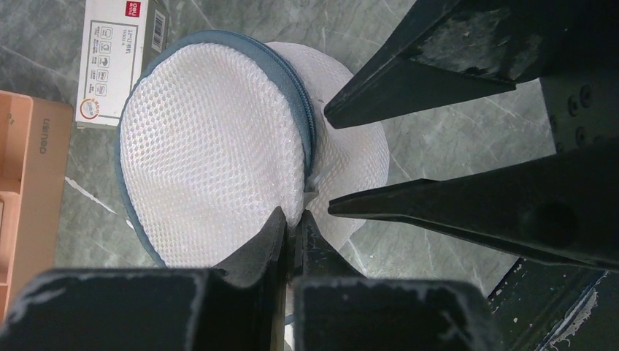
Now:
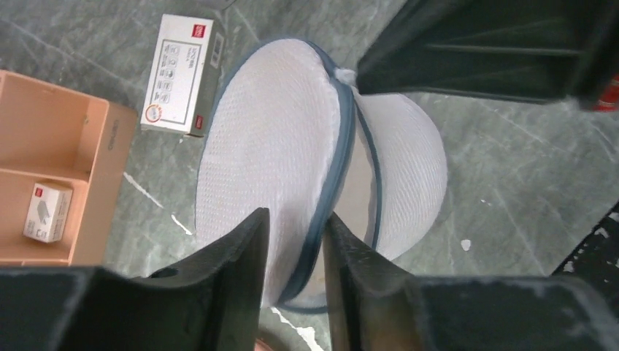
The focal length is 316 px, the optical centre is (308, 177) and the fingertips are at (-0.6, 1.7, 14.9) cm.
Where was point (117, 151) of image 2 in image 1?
[53, 154]
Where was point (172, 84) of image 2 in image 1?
[108, 73]
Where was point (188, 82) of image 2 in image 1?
[127, 70]
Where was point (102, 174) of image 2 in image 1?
[37, 181]
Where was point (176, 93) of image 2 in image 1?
[113, 84]
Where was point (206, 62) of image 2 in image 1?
[146, 46]
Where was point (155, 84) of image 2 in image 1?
[88, 74]
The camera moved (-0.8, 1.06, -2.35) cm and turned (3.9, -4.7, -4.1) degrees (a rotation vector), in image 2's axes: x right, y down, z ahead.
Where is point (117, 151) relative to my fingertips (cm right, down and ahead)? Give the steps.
Same point in image 1: (53, 154)
Lens distortion: small, but the point shifts too little to triangulate reliably
Estimated depth ≈ 33.0 cm
Right of the camera ≈ -20.1 cm
Down from the camera ≈ -2.7 cm
Offset = (right, down, depth) − fingertips = (-20.1, -2.7, 33.0) − (-0.6, 1.7, 14.9) = (-19.5, -4.4, 18.1) cm
Between the fingers? no
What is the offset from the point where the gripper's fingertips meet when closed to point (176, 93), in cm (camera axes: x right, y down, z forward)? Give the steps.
Same point in image 1: (113, 84)
Lens distortion: small
With the camera's turn undone = (113, 84) rotated by (-3.9, 4.7, 4.1) degrees = (156, 99)
Disparity in x = 156 − 176 = -20 px
Pixels from centre = 156 − 308 = -152 px
Depth = (focal length × move right − pixels from centre × move ahead) ÷ disparity = (316 × (-0.8) − (-152) × (-2.35)) ÷ (-20) = (-252.8 − 357.2) ÷ (-20) = -610 ÷ (-20) = 30.5 cm
Right of the camera ≈ -12.9 cm
Down from the camera ≈ -8.2 cm
Offset = (right, down, depth) − fingertips = (-12.9, -8.2, 30.5) − (-0.6, 1.7, 14.9) = (-12.3, -9.9, 15.6) cm
Between the fingers? no
